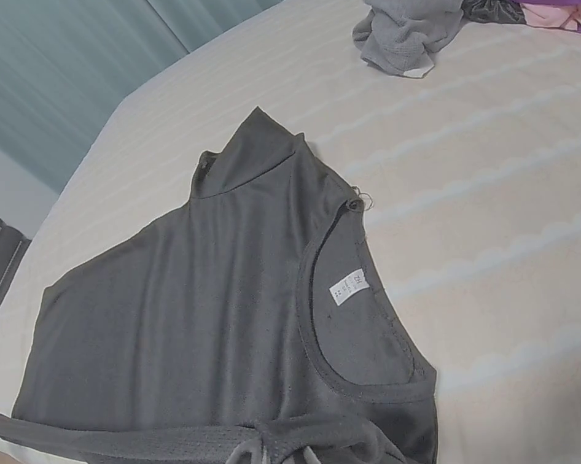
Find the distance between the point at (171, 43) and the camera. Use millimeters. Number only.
1455
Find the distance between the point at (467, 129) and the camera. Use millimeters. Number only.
306
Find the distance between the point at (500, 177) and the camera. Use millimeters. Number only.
256
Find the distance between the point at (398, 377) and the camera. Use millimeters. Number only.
194
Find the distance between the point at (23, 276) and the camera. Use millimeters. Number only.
699
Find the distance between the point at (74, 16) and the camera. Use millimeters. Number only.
1290
